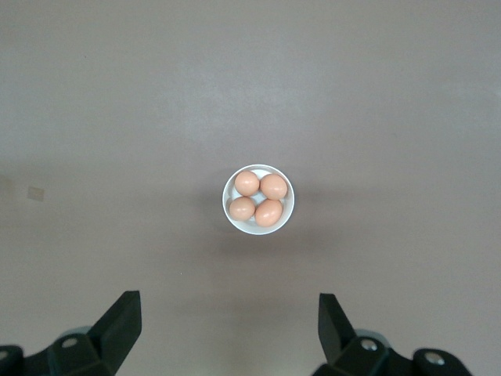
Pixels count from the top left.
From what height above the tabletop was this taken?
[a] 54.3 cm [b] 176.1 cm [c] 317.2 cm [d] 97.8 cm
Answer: a
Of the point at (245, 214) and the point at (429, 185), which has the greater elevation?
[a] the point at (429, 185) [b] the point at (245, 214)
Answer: b
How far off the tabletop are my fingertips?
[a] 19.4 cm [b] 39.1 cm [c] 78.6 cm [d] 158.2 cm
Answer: b
